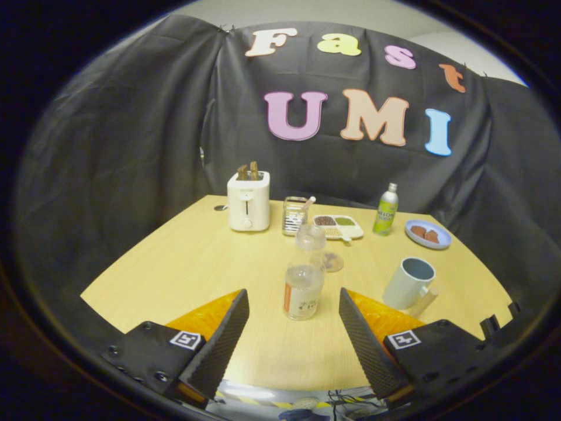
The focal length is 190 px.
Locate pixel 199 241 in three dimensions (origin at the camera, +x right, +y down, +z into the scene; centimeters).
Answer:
(-23.5, 9.8, 51.3)

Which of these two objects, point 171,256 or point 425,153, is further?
point 425,153

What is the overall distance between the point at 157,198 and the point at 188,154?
10.75 inches

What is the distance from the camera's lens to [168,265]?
15.72 inches

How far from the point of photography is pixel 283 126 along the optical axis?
84.3cm

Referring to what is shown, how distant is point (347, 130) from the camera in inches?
31.18

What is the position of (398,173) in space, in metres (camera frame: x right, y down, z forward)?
(0.580, -0.220, 0.804)

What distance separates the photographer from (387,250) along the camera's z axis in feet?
1.604

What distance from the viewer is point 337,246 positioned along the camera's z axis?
1.696ft

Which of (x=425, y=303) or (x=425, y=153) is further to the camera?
(x=425, y=153)

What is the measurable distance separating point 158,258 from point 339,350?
0.478m

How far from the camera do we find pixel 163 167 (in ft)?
2.376

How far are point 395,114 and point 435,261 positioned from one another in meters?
0.790

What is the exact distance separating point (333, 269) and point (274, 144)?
28.58 inches

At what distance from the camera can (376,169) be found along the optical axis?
0.824m

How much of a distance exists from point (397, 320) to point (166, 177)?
36.32 inches

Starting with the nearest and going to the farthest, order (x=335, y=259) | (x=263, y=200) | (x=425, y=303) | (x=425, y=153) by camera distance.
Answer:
(x=425, y=303) → (x=335, y=259) → (x=263, y=200) → (x=425, y=153)

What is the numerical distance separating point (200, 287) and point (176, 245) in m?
0.201

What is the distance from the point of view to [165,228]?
56.6 cm

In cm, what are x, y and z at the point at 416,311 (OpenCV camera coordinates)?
(23.3, 20.4, 22.4)

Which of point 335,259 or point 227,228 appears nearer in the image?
point 335,259

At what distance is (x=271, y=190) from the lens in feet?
3.174

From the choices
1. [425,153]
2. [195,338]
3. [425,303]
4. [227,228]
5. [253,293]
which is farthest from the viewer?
[425,153]
